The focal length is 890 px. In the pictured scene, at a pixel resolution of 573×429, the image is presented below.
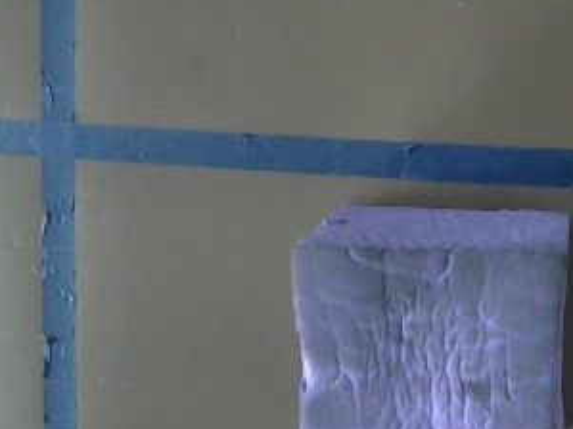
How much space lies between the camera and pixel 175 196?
0.798ft

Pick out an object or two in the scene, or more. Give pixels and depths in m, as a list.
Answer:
- purple block [432, 378]: 0.167 m

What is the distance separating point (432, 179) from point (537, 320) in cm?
7.0

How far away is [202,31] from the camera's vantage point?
0.234 metres

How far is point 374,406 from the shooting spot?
0.559 ft

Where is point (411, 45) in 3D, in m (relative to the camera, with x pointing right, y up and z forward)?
(0.031, 0.042, 0.219)

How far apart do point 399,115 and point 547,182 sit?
4.1cm

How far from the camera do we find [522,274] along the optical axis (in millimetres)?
160

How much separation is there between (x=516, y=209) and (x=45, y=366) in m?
0.140

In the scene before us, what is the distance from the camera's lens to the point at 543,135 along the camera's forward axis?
21.4cm

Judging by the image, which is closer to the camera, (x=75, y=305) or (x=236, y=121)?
(x=236, y=121)

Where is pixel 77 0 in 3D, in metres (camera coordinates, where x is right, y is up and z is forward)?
(-0.054, 0.056, 0.242)

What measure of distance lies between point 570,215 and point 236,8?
100 millimetres

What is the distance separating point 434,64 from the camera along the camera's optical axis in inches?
8.60

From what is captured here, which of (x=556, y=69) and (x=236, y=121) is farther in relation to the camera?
(x=236, y=121)

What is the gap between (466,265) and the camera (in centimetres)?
16.3

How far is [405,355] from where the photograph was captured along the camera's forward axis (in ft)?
0.551

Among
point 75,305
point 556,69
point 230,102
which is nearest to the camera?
point 556,69
